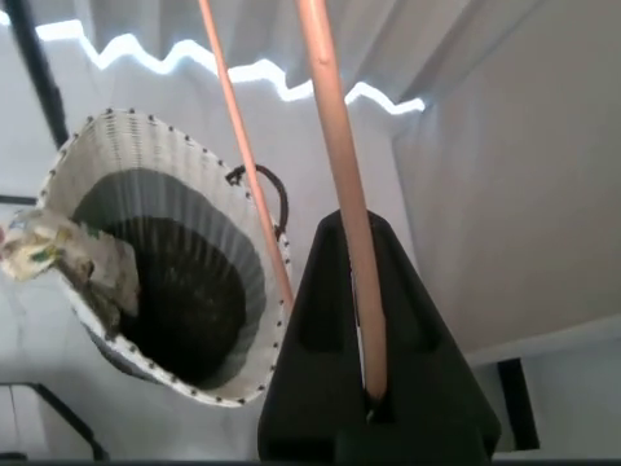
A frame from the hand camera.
Does the gap between the lens and the point at (10,302) exceed 40 cm?
Yes

Which of these two is further from the camera: the point at (611,266), the point at (516,434)?
The point at (516,434)

From this vantage point, how far off is the point at (538,40)?
105.3 cm

Tell me how far into the scene the point at (582,359) sits, measured from the camera.
98.6 cm

Work out how far the point at (381,56) is from the camera's viewpoint.
134.3 cm

I'd like the distance from the camera to the point at (12,66).
114.8 cm

